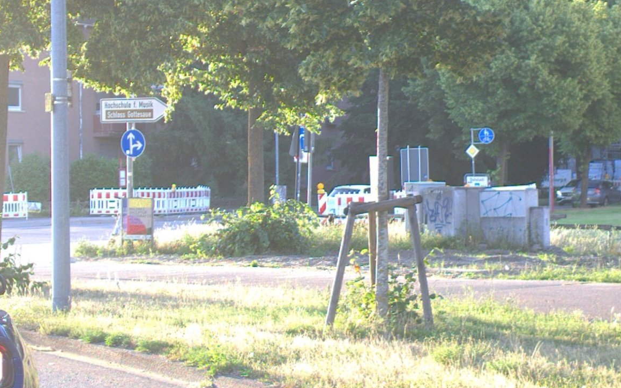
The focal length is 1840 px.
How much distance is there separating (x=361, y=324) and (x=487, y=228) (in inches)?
693

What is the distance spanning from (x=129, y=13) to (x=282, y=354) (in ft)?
29.7

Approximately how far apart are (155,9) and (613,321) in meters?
6.45

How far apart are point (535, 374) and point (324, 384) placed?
5.33 feet

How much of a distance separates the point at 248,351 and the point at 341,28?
117 inches

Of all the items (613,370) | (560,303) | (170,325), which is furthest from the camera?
(560,303)

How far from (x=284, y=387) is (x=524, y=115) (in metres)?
60.2

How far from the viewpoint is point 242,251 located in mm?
35481

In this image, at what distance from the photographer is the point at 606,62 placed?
72.3m

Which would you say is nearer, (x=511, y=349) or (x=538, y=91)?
(x=511, y=349)

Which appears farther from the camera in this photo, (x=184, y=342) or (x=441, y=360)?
(x=184, y=342)

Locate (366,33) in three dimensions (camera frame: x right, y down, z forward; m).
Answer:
(0.48, -1.37, 15.75)

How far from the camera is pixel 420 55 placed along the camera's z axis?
611 inches

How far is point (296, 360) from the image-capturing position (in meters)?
14.9

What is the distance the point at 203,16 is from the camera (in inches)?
871

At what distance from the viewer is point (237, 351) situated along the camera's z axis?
15.6 metres

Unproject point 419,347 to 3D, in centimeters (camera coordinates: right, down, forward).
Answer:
(95, 132, 1597)

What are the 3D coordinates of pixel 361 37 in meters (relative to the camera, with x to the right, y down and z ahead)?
(0.44, -1.34, 15.79)

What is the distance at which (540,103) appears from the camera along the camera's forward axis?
72.1 meters

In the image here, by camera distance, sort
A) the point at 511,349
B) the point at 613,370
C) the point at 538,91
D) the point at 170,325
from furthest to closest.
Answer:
1. the point at 538,91
2. the point at 170,325
3. the point at 511,349
4. the point at 613,370

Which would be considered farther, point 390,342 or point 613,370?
point 390,342

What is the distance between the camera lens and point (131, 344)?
54.3 ft

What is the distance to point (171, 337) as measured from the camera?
56.3 feet
